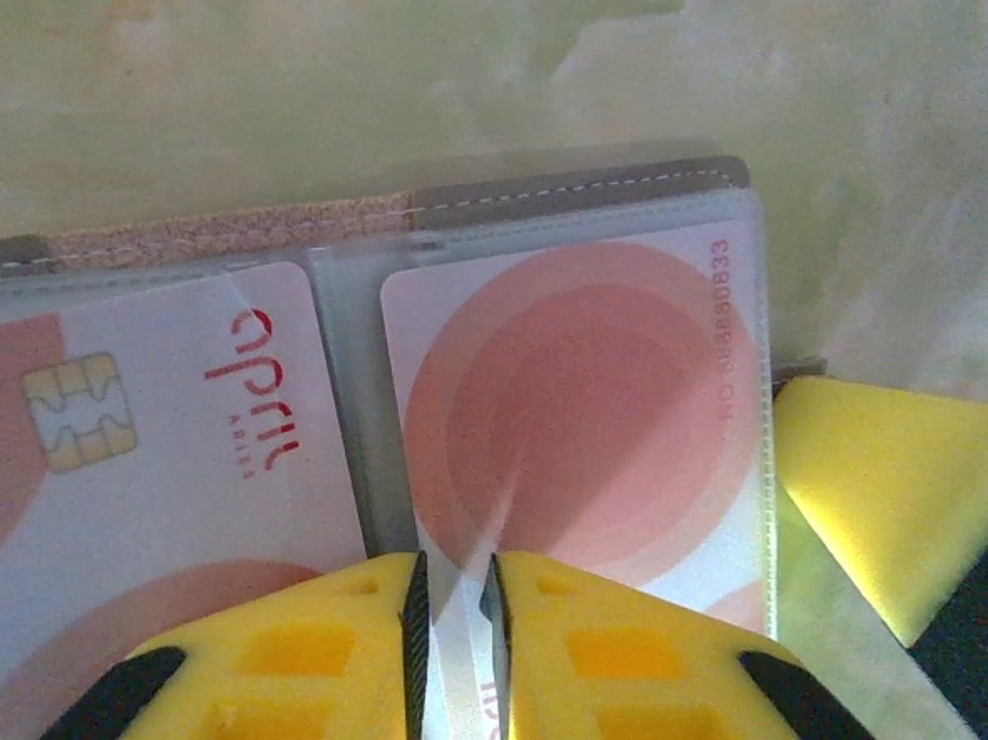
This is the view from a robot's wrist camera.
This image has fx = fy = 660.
Q1. Using the camera on my hand, how far up or down is the pale credit card located at (x=134, y=471) from where I point in m?
A1. 0.025 meters up

